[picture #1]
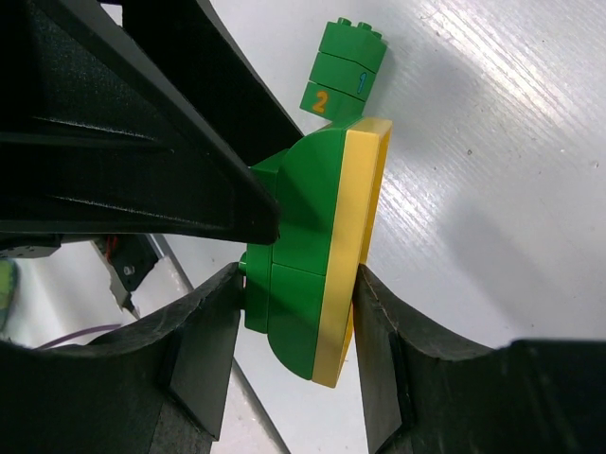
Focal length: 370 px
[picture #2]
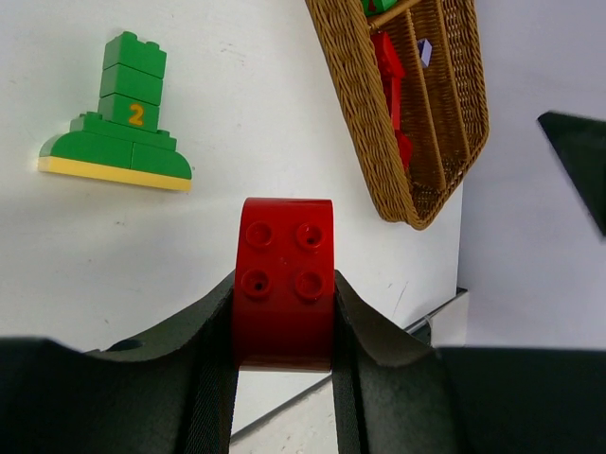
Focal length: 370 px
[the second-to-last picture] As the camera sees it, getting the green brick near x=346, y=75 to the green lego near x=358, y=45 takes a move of 0.7 cm to the right, 1.6 cm up and 0.8 cm back.
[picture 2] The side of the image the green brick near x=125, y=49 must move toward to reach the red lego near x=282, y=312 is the right.
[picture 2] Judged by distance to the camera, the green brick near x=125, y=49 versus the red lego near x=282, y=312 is farther.
